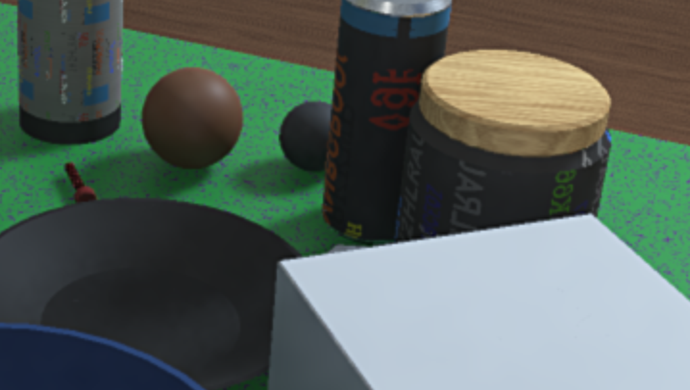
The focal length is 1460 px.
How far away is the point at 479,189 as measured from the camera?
0.64 m

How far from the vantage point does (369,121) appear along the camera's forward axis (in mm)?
722

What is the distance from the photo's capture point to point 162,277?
27.84 inches

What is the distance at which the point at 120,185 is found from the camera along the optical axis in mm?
790

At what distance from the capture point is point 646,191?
0.84m

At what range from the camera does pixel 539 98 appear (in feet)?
2.13

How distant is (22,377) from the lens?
551mm

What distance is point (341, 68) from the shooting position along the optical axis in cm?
72.3

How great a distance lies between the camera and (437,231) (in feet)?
2.16
